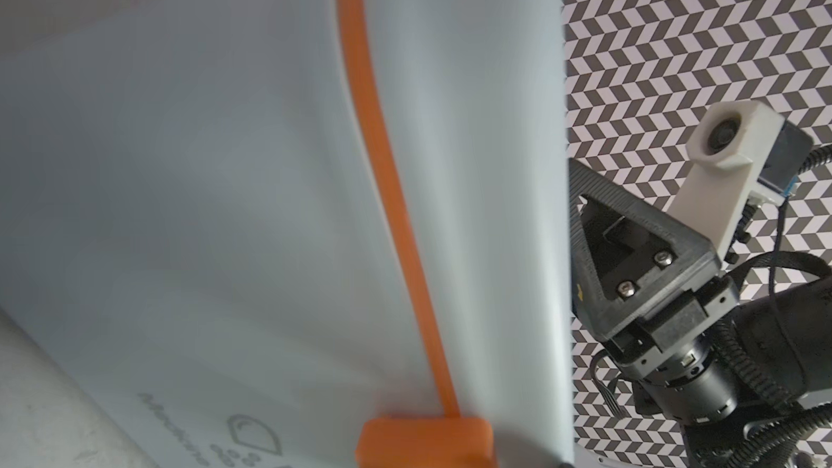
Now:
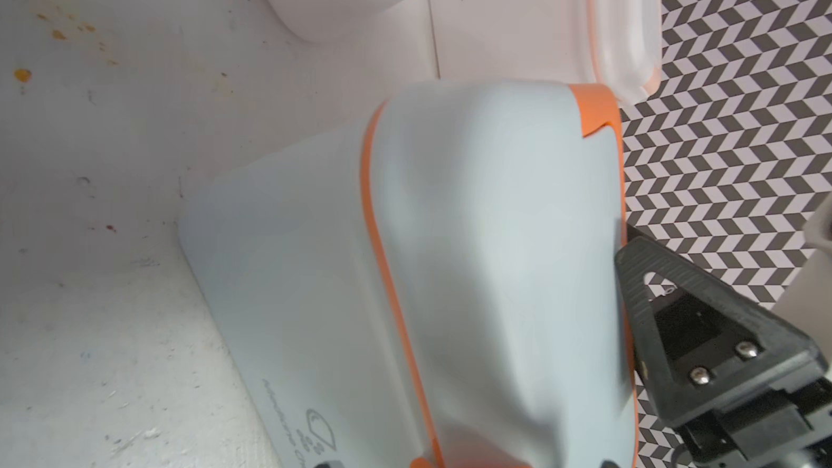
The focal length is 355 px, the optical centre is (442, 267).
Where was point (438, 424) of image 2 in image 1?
moved
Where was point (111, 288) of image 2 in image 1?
out of view
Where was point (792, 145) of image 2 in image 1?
[669, 81]
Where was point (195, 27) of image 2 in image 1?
out of view
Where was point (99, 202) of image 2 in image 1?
out of view
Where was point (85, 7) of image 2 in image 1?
out of view
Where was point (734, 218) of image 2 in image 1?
[622, 151]
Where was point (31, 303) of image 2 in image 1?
out of view
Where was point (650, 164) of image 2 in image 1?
hidden
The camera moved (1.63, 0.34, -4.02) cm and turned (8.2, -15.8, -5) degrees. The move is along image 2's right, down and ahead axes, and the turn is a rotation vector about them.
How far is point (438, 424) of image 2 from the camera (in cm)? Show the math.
Same point in image 1: it moved, so can't triangulate
Estimated depth ≈ 9.5 cm
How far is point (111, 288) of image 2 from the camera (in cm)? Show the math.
Same point in image 1: out of view, so can't triangulate
Estimated depth ≈ 14.0 cm
